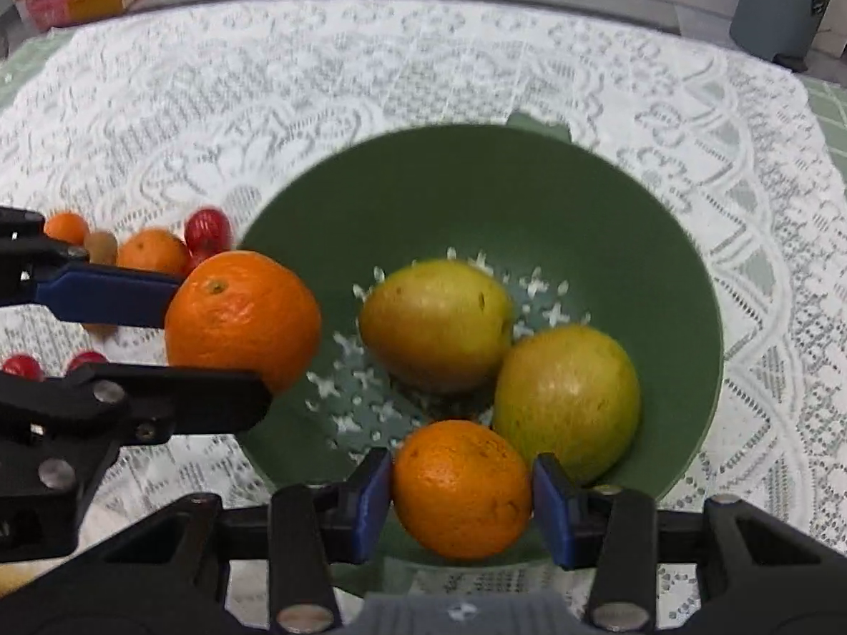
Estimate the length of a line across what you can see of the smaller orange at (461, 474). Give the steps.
Real size ~ 4.0 cm
Endpoints: (461, 420), (461, 562)
Size in the image = 562 - 420 = 142 px
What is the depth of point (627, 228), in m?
0.24
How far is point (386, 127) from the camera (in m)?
0.37
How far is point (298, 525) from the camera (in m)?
0.08
